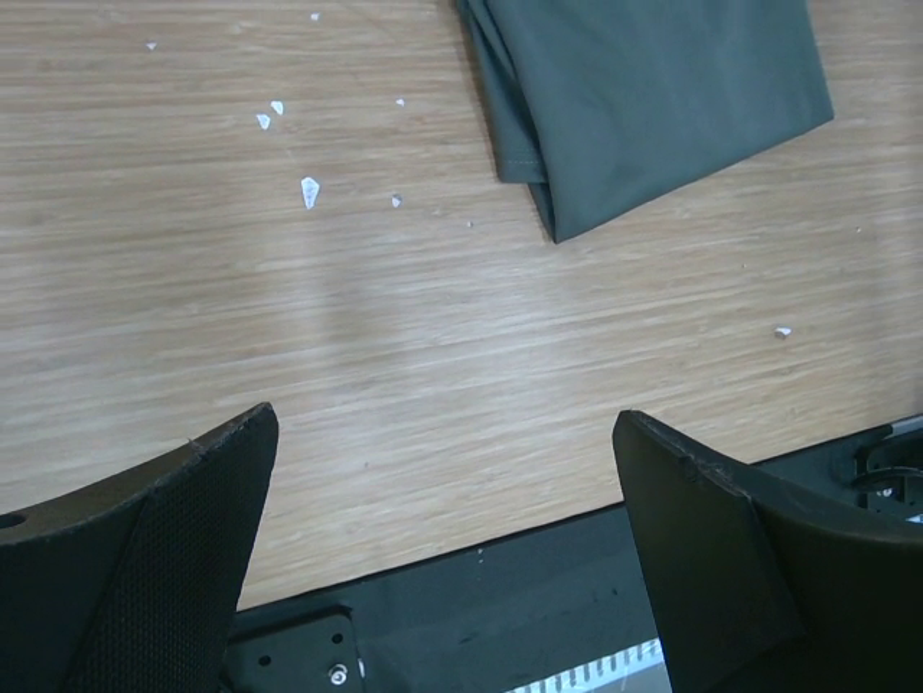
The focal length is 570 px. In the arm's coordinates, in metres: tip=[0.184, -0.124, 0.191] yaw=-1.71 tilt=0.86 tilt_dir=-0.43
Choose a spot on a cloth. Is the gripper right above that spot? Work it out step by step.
Cloth: pixel (623, 100)
Where the gripper would land: (353, 362)
Gap right in the image ≈ 0.156 m
Gap up in the image ≈ 0.153 m
Image right, in the arm's axes = (cos(yaw), sin(yaw)) = (cos(-1.71), sin(-1.71)) = (-0.139, -0.990)
Image up, in the arm's axes = (-sin(yaw), cos(yaw)) = (0.990, -0.139)
Move = gap right · image right + gap up · image up = 0.156 · (-0.139, -0.990) + 0.153 · (0.990, -0.139) = (0.130, -0.176) m
New position = tip + move = (0.184, -0.124) + (0.130, -0.176) = (0.314, -0.300) m
Distance to move = √(0.130² + (-0.176)²) = 0.219 m
Lined up (within 0.02 m)? 0.219 ≥ 0.02, so no
